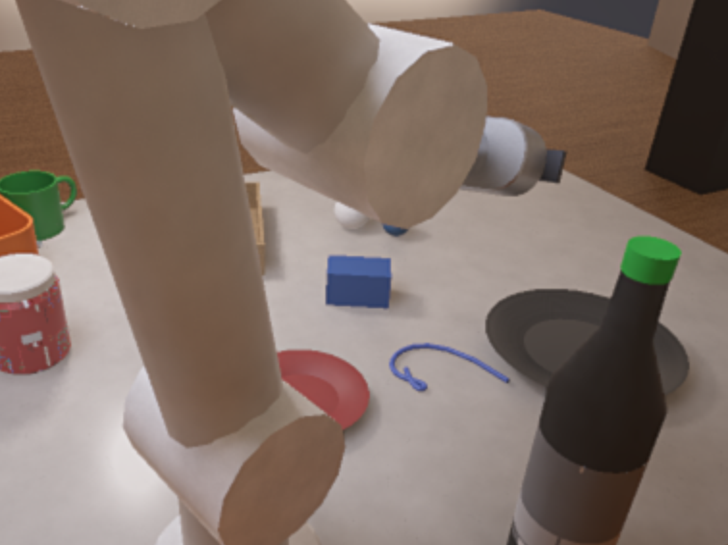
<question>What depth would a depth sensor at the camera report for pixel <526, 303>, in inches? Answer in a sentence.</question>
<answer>It's roughly 36.5 in from the lens.</answer>
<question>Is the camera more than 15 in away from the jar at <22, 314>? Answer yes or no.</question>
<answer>Yes</answer>
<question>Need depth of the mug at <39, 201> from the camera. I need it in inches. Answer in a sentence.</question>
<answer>It's roughly 38.7 in from the lens.</answer>
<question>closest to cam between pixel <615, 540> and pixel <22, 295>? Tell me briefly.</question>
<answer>Pixel <615, 540>, it seems.</answer>
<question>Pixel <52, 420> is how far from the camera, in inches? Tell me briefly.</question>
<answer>Roughly 27.3 in.</answer>
